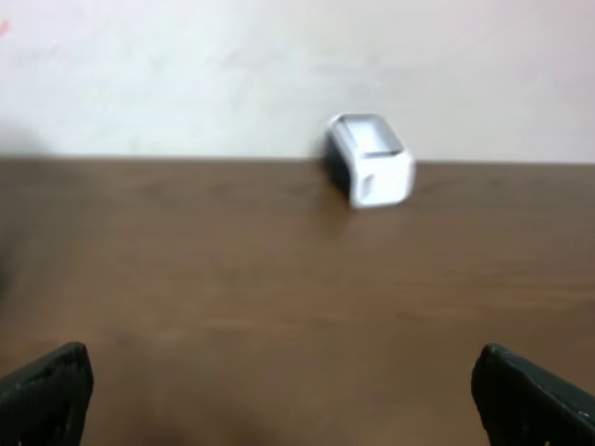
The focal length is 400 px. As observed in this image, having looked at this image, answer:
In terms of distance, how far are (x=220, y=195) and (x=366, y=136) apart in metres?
0.213

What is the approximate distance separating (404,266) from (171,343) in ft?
0.833

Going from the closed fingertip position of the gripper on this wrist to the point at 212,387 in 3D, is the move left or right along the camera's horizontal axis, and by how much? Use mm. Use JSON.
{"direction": "left", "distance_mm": 56}

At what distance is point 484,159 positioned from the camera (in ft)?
2.401

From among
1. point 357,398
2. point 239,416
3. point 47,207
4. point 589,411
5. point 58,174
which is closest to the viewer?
point 589,411

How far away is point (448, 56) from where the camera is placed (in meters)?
0.605

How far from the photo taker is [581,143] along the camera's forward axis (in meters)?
0.767

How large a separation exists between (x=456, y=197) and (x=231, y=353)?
16.79 inches

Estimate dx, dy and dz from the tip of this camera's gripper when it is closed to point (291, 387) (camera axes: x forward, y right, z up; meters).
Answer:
(0.202, 0.001, -0.088)

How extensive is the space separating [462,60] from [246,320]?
0.517 metres

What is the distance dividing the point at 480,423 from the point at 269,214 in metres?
0.303

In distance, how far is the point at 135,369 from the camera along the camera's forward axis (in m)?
0.291

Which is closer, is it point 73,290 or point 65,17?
point 73,290

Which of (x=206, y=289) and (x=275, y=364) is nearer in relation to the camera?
(x=275, y=364)

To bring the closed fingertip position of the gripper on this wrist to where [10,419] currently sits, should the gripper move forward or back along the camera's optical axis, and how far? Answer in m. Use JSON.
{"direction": "back", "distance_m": 0.027}

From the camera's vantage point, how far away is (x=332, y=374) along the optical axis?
311 millimetres

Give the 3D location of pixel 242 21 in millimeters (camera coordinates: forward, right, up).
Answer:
(513, -71, 259)

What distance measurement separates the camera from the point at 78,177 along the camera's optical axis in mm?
514

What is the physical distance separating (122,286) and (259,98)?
33.7 cm

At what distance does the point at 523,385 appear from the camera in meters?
0.076

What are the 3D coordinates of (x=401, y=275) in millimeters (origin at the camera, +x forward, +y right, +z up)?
(427, 108, -55)

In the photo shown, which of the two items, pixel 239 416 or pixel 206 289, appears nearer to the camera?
pixel 239 416

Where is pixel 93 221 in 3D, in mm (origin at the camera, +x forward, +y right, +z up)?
(438, -228, 2)

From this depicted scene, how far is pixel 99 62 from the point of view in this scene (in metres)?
0.508

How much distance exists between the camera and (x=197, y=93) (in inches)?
21.74

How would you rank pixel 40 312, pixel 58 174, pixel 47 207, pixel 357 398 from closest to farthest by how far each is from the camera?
1. pixel 357 398
2. pixel 40 312
3. pixel 47 207
4. pixel 58 174

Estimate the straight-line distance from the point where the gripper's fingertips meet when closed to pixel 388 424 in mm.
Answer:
227
